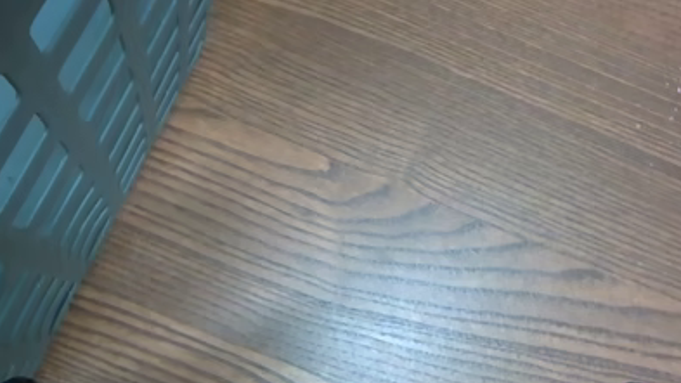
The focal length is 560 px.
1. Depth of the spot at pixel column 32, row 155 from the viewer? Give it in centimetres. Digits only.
14.9
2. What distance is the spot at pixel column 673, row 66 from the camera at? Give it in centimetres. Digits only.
40.8
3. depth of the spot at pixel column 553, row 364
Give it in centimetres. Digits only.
34.0
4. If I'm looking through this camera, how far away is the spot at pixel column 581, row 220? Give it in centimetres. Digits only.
36.6
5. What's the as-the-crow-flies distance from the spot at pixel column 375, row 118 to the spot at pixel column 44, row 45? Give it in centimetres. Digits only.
24.8
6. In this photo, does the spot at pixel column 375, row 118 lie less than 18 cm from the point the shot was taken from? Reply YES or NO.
NO
